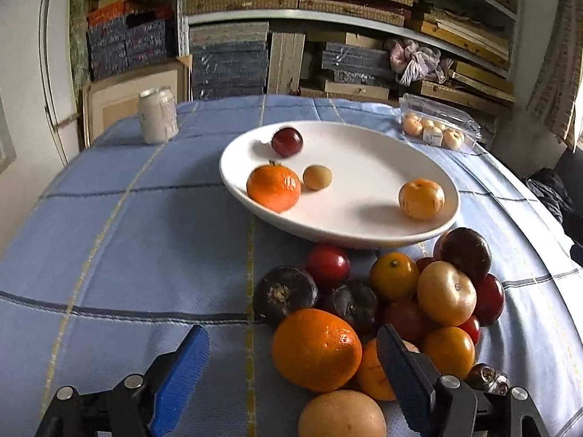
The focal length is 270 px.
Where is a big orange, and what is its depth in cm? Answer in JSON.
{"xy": [314, 349], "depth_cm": 12.0}
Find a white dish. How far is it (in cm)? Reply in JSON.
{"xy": [357, 213], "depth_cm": 24.5}
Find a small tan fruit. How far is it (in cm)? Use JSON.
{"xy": [317, 178], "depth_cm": 25.2}
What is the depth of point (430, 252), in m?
0.228
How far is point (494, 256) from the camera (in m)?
0.232
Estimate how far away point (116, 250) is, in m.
0.207
